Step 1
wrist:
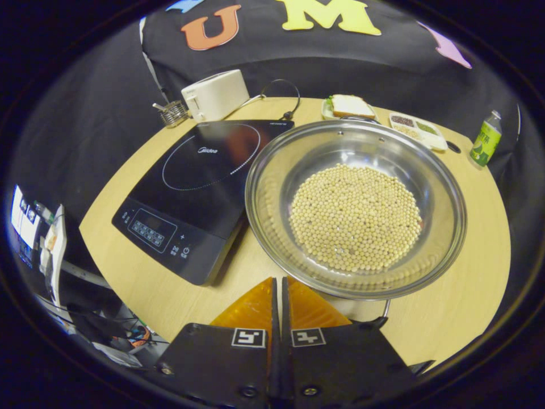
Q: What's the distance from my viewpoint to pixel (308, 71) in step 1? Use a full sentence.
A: From where the picture was taken, pixel (308, 71) in step 1 is about 0.507 metres away.
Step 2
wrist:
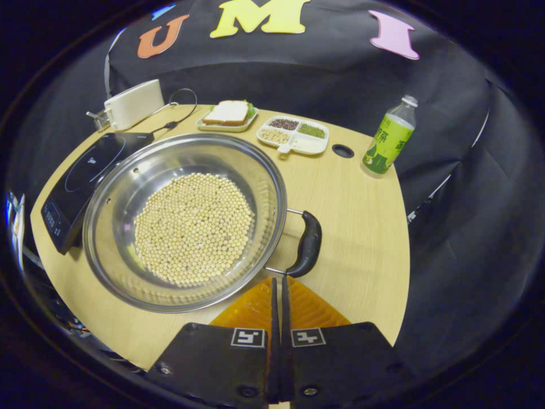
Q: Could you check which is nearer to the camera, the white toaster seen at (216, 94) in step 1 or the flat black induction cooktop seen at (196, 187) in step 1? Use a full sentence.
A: The nearer to the camera, of the white toaster seen at (216, 94) in step 1 and the flat black induction cooktop seen at (196, 187) in step 1, is the flat black induction cooktop.
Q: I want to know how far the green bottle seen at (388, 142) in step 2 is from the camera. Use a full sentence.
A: The scene depth at the green bottle seen at (388, 142) in step 2 is 0.270 metres.
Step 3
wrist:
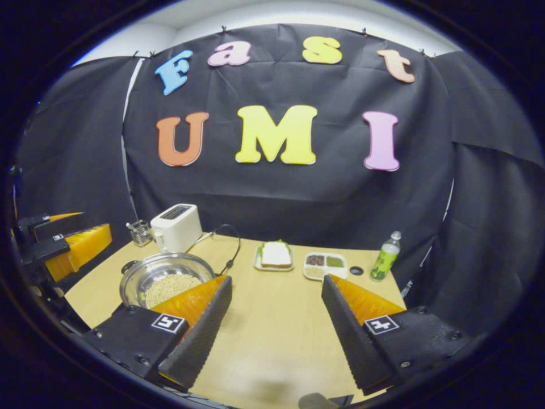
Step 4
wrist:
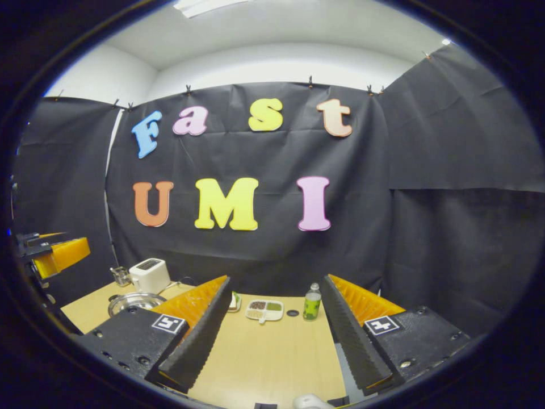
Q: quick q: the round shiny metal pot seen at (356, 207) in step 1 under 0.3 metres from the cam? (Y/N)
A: Y
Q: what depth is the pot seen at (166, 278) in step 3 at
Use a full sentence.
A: The distance from the camera to the pot seen at (166, 278) in step 3 comes out to 0.386 metres.
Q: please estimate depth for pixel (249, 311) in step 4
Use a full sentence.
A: Measured from the camera, pixel (249, 311) in step 4 is 0.649 metres away.
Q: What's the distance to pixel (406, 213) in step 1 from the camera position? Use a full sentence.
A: From the look of it, pixel (406, 213) in step 1 is 0.212 metres from the camera.
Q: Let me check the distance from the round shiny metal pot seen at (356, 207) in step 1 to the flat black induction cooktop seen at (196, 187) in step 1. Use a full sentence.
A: The Euclidean distance from the round shiny metal pot seen at (356, 207) in step 1 to the flat black induction cooktop seen at (196, 187) in step 1 measures 0.228 metres.
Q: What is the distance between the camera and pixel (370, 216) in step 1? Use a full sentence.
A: The camera sees pixel (370, 216) in step 1 at a depth of 0.223 metres.
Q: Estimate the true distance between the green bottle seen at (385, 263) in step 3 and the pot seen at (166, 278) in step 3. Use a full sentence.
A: Going straight from the green bottle seen at (385, 263) in step 3 to the pot seen at (166, 278) in step 3 covers 0.645 metres.
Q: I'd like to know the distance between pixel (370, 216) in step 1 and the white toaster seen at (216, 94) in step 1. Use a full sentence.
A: The segment joining pixel (370, 216) in step 1 and the white toaster seen at (216, 94) in step 1 has a length of 0.523 metres.
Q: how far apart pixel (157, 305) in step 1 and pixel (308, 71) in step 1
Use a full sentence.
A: The actual distance between pixel (157, 305) in step 1 and pixel (308, 71) in step 1 is close to 0.857 metres.
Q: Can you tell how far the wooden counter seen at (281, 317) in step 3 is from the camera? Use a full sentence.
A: The wooden counter seen at (281, 317) in step 3 appears at a camera distance of 0.405 metres.
